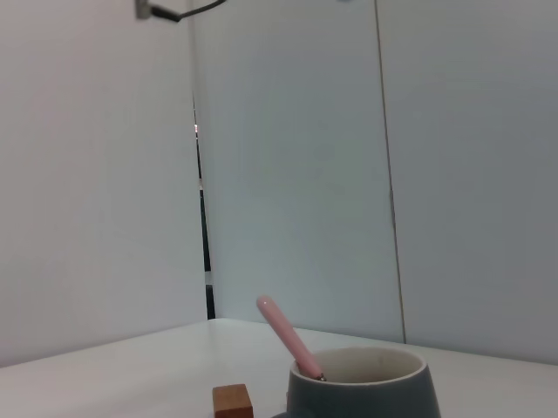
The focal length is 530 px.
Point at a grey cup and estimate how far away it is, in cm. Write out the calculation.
Location: (359, 390)
Endpoints: (289, 382), (432, 382)
Apparent size = 432 − 289 = 143 px
Physical size ≈ 7.6 cm
Distance = focal length × physical size ÷ apparent size = 530 × 7.6 ÷ 143 = 28.2 cm
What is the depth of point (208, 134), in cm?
94.5
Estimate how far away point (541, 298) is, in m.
0.558
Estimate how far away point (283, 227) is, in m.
0.830
